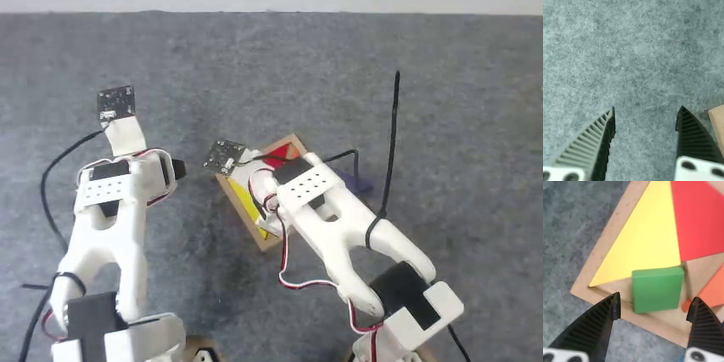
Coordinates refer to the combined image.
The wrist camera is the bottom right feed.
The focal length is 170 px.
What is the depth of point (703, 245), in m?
0.117
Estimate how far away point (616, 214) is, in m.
0.107
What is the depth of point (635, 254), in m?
0.117
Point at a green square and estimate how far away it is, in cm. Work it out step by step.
Location: (658, 288)
Opposite edges: (632, 292), (681, 287)
Span in pixels = sqrt((681 - 632)^2 + (292 - 287)^2) = 49 px
Actual span: about 3.6 cm
Distance from the camera = focal length * actual span / span in pixels = 170 * 3.6 / 49 = 12.5 cm
